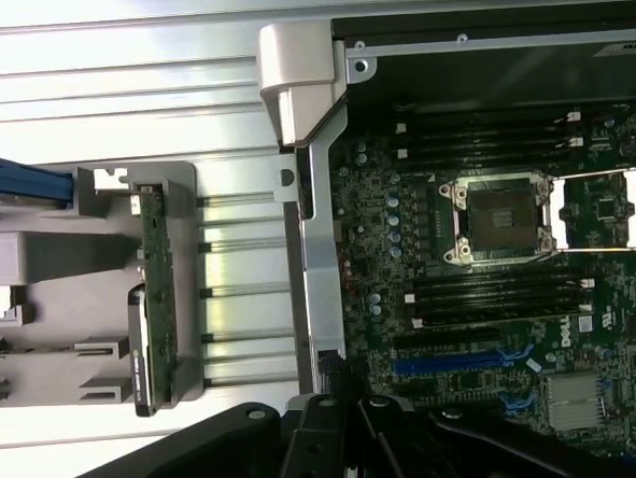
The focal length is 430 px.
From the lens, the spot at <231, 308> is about 37.1 centimetres away.
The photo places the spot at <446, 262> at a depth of 35.2 centimetres.
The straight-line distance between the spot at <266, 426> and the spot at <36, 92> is 40.0 centimetres.
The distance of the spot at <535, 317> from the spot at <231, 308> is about 25.8 centimetres.
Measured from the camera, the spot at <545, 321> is 35.4 centimetres away.
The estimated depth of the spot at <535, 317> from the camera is 35.1 centimetres.
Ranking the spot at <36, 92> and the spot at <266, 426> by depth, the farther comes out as the spot at <36, 92>.
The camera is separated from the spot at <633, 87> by 31.1 centimetres.
